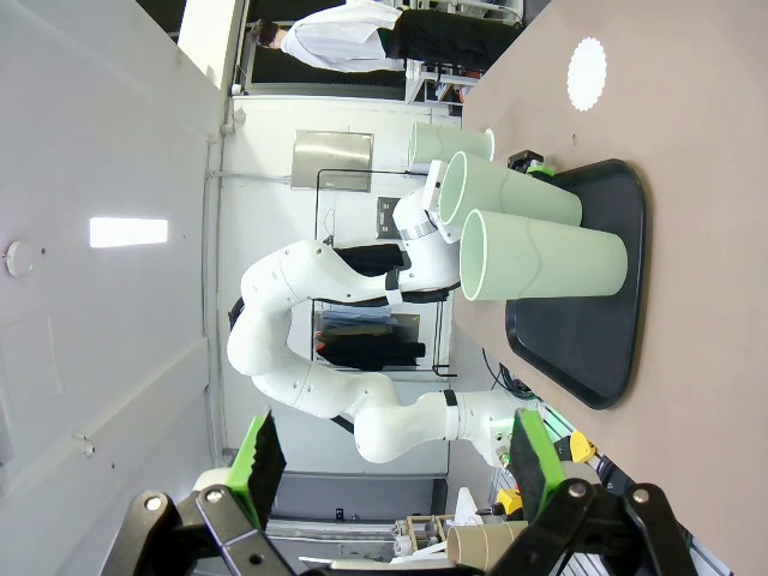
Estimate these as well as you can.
- To group a napkin with the mint-green cup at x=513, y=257, which side of the photo, right or left, should it be placed on?
- Right
- Is the black tray at x=577, y=341 most distant from the left or right edge of the photo?
- Left
- If the image centre were the origin and the x-axis pointed right, would the mint-green cup's x value be positive or negative?
- Positive
